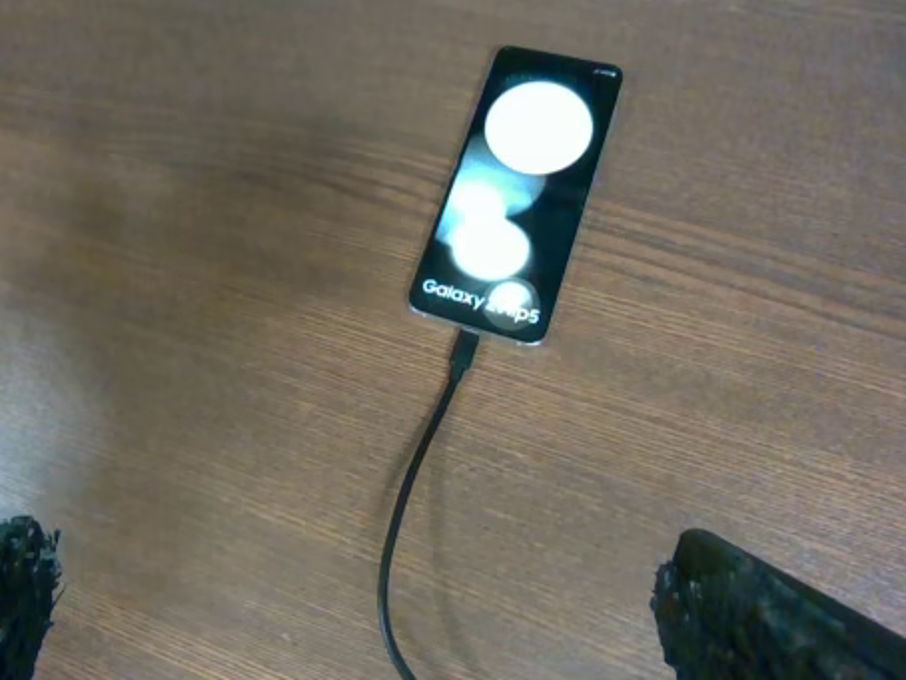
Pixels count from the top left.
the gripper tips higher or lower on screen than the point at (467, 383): lower
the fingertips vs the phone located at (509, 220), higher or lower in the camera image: lower
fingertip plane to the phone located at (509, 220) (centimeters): 25.9
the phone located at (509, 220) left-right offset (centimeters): right 7.5
